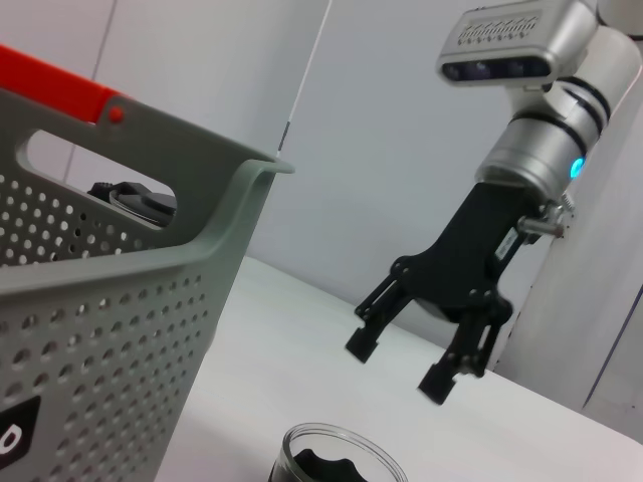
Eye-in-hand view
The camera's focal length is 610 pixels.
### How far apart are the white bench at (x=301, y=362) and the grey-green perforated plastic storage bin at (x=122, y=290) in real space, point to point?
Roughly 15.5 inches.

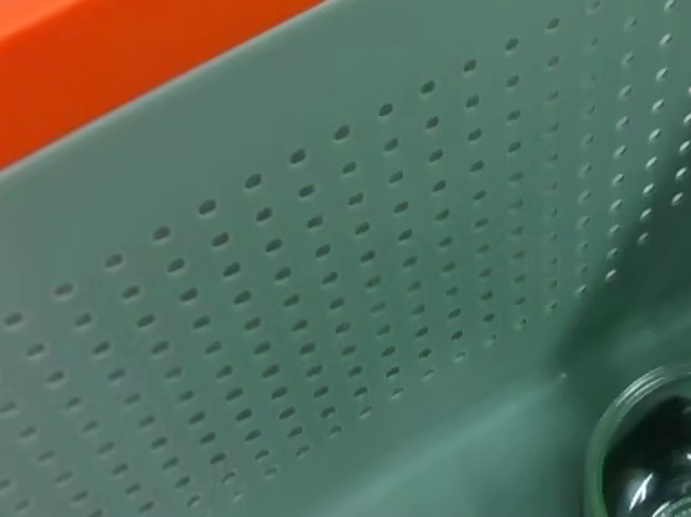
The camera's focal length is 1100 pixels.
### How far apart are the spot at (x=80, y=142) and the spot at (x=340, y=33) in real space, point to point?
Roughly 1.9 inches.

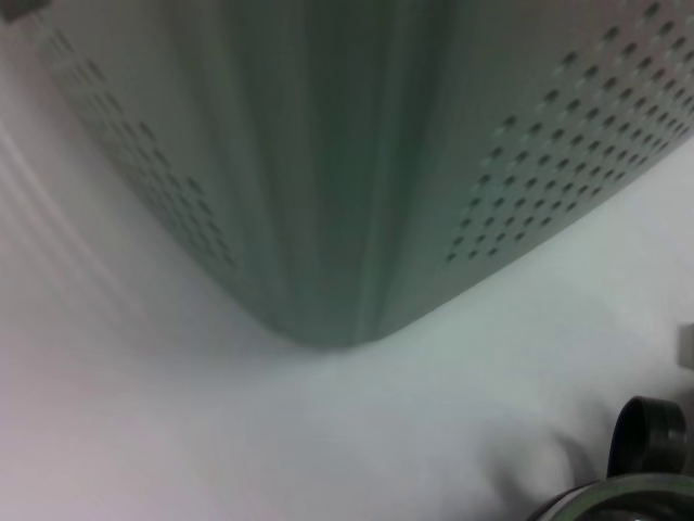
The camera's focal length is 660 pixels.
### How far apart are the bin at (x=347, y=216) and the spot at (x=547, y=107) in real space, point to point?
Roughly 1.8 inches.

